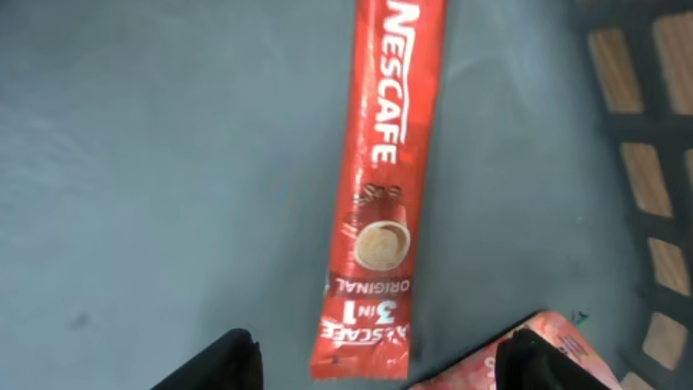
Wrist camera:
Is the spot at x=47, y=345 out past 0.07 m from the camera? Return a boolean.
true
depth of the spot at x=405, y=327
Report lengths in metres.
Maybe 0.152 m.
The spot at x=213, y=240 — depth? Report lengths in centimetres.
15.1 cm, roughly.
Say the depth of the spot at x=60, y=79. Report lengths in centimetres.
Depth: 13.7 cm.
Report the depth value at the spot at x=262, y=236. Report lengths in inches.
Maybe 6.0 in.
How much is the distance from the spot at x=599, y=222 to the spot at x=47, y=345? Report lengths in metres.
Best guess: 0.187 m.
